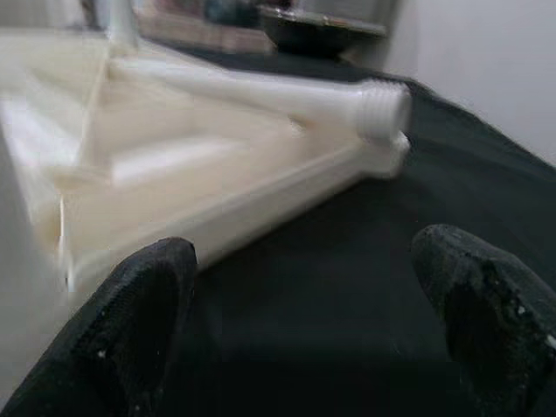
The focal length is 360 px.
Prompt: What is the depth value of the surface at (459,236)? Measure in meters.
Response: 0.088 m

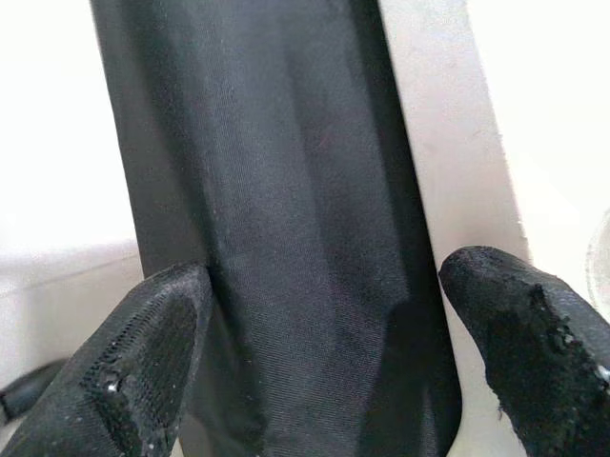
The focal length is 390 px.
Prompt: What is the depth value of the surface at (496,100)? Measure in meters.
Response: 0.099 m

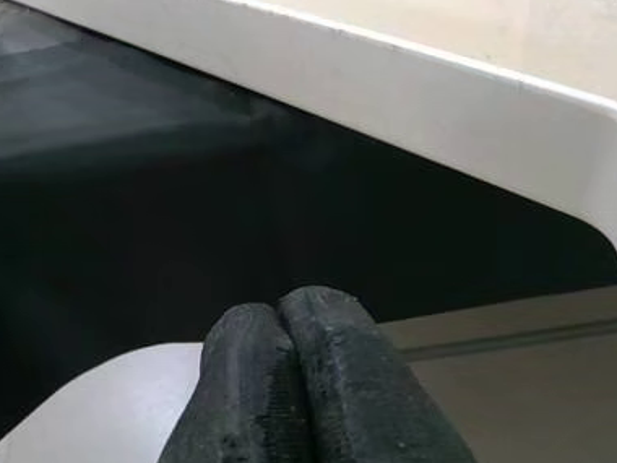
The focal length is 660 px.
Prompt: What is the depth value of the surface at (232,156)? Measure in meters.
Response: 0.276 m

